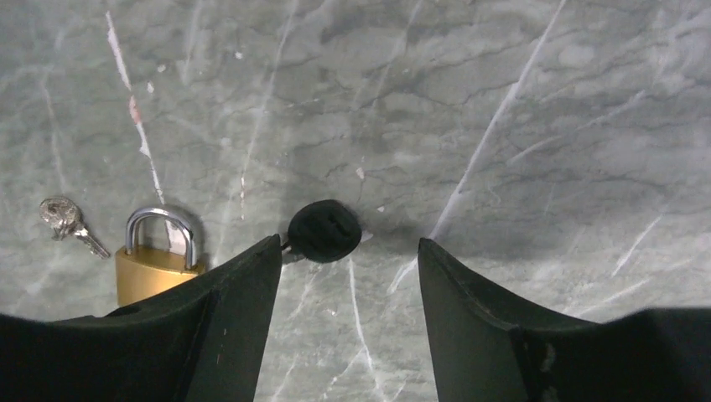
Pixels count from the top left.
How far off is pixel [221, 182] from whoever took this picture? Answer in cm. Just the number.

14.5

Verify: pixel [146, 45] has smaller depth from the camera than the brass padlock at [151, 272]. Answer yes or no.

yes

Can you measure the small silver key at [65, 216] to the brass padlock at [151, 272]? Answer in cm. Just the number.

4.6

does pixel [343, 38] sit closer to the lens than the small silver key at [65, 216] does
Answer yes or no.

yes

